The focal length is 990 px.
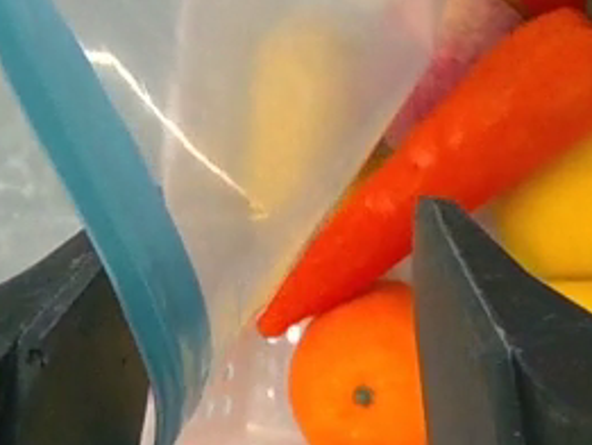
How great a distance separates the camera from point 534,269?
0.373 m

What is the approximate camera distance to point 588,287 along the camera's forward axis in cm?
35.5

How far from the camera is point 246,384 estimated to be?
46.0 centimetres

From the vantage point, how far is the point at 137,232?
5.02 inches

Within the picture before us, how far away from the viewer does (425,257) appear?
12.9 centimetres

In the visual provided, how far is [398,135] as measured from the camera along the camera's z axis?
0.384m

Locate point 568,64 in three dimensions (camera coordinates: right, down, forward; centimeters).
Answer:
(9.2, -5.3, 32.4)

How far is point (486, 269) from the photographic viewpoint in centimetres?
11.0

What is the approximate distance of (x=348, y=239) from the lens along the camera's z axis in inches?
14.80

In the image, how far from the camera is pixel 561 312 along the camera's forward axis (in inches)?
3.82
